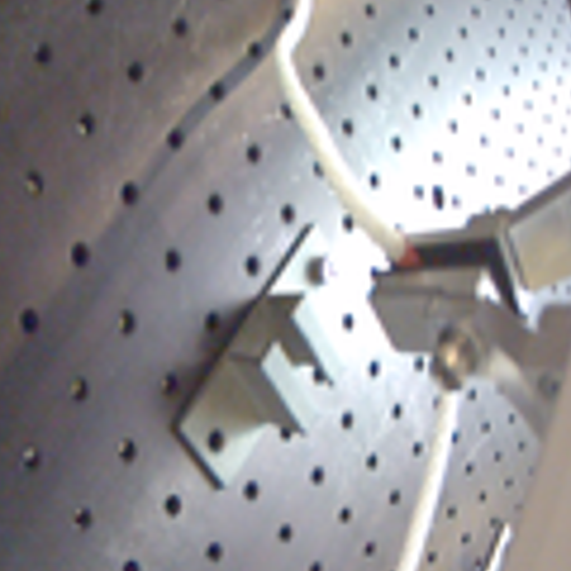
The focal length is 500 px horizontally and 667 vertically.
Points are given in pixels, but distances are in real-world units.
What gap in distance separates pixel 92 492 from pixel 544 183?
14.25 inches

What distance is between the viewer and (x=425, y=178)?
271mm

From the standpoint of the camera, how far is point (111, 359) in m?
0.169

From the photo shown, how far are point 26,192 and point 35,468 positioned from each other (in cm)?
7.1

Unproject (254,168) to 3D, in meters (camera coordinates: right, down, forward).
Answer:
(-0.013, -0.036, 0.205)

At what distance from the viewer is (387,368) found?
249 millimetres

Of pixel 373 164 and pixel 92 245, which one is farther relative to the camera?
pixel 373 164

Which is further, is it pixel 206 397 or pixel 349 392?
pixel 349 392

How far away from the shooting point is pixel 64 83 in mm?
159

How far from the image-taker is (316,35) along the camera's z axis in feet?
0.741

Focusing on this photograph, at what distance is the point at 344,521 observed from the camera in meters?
0.235

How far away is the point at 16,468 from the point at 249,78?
0.146 meters

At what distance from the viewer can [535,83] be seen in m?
0.367

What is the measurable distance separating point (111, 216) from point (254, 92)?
74 millimetres

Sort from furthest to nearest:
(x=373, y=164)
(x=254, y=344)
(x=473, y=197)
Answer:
(x=473, y=197), (x=373, y=164), (x=254, y=344)

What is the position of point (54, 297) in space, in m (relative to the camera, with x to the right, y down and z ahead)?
(-0.078, 0.003, 0.157)

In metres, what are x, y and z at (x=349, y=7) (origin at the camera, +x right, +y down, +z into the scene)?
(0.033, -0.107, 0.240)

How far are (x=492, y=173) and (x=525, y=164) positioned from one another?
0.175 ft

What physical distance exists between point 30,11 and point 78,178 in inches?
1.94

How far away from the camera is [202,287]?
19.0 centimetres

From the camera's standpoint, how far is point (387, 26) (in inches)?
10.07

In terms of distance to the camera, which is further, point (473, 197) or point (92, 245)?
point (473, 197)

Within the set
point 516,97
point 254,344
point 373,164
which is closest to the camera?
point 254,344
